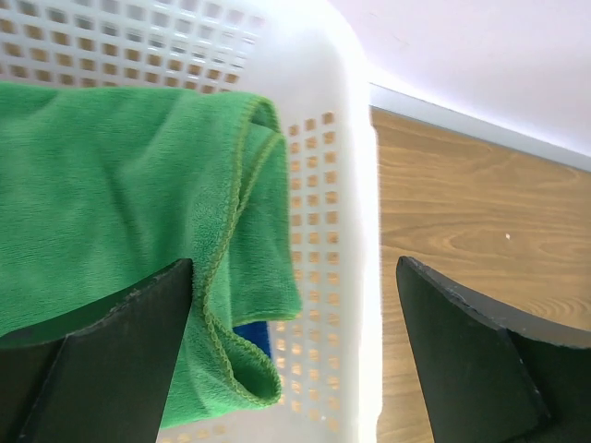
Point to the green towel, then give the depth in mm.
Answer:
[120, 185], 162 mm

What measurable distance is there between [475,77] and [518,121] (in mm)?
112

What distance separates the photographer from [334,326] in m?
0.180

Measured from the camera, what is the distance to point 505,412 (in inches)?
2.87

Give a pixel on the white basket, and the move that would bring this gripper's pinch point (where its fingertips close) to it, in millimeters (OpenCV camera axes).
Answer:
(326, 64), offset (17, -95, 30)

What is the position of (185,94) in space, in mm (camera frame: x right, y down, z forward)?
(-53, -60, 172)

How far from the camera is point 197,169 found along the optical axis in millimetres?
159

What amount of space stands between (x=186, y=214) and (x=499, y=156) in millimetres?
361

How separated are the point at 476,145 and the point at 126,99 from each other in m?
0.339

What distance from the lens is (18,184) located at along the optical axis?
145 mm

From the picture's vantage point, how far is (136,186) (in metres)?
0.161

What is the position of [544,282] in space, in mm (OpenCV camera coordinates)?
(290, 74, 413)

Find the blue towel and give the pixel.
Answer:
[255, 339]

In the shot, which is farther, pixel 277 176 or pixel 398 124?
pixel 398 124

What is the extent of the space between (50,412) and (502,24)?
0.910ft

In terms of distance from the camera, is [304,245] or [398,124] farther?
[398,124]

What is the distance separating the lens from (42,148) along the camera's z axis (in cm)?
15.1

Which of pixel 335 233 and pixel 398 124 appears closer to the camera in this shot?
pixel 335 233

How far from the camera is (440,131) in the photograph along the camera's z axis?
13.74 inches

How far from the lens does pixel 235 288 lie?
0.181 metres
